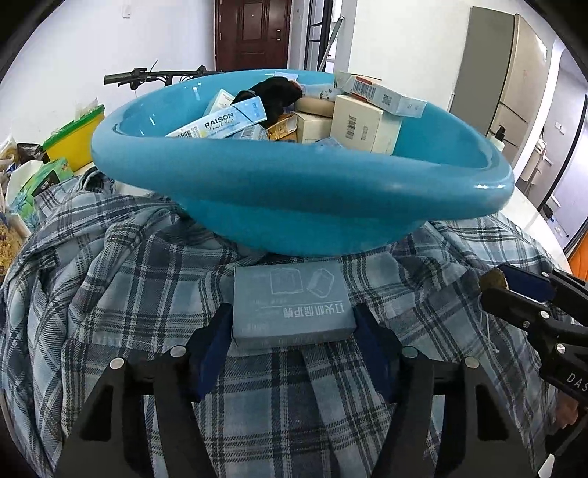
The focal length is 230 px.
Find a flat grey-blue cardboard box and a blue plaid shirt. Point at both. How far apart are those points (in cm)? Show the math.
Flat grey-blue cardboard box: at (292, 305), depth ~ 11.5 cm
Blue plaid shirt: at (128, 293), depth ~ 12.2 cm
Offset across the image ~ 11.2 cm
Depth offset = 12.2 - 11.5 = 0.7 cm
Distance = sqrt(offset across the image**2 + depth offset**2) = sqrt(11.2**2 + 0.7**2) = 11.2 cm
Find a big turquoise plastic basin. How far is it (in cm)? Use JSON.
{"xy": [294, 206], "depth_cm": 5.4}
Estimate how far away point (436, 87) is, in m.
1.120
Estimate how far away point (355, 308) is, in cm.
11.3
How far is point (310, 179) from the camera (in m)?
0.049
